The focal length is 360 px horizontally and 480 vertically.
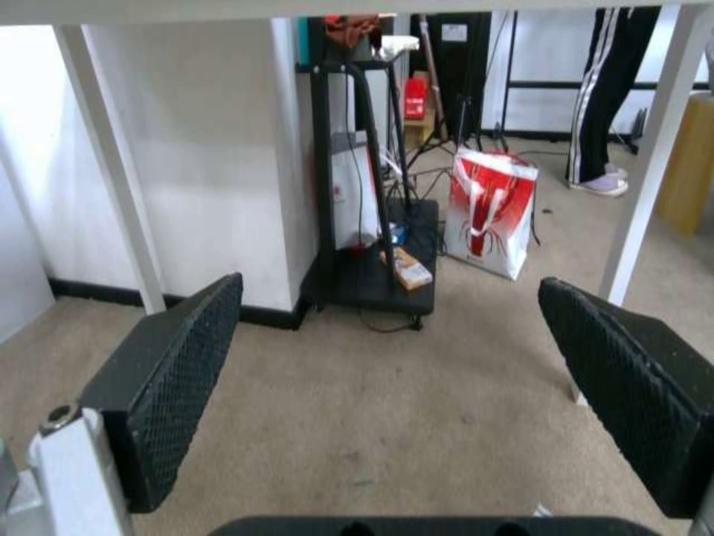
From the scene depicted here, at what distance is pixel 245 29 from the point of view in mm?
829

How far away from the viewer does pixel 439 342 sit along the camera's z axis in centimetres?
106.6

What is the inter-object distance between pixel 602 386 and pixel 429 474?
2.439 feet

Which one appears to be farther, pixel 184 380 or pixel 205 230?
pixel 205 230

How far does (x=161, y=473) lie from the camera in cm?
7.2

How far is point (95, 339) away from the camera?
1.128 metres

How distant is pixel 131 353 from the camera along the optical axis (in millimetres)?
77

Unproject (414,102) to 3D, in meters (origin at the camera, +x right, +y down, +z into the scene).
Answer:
(0.378, -0.831, 2.387)

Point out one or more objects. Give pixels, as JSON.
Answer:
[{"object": "black stand", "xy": [372, 224]}]

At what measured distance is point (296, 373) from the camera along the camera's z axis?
39.14 inches

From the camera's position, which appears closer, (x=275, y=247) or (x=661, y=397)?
(x=661, y=397)

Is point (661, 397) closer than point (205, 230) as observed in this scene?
Yes

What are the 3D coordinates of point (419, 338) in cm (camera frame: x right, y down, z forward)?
(18.6, 15.3, 108.5)

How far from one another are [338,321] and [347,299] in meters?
0.072

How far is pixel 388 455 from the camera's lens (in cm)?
80.1

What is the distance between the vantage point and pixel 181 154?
3.239ft

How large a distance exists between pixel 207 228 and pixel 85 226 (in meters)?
0.461

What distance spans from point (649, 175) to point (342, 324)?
799 millimetres
